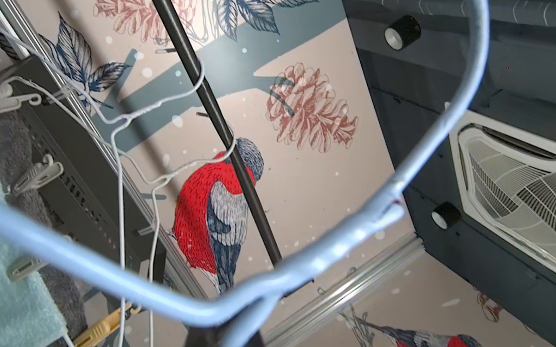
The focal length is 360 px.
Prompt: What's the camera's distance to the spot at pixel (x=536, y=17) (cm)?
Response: 174.8 cm

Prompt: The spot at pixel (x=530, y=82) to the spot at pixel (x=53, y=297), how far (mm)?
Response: 2587 mm

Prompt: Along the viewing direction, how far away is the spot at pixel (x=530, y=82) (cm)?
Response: 226.8 cm

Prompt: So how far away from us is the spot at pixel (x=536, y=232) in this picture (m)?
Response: 2.532 m

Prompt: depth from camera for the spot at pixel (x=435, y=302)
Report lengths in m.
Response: 0.911 m

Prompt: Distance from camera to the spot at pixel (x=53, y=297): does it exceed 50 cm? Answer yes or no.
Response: No

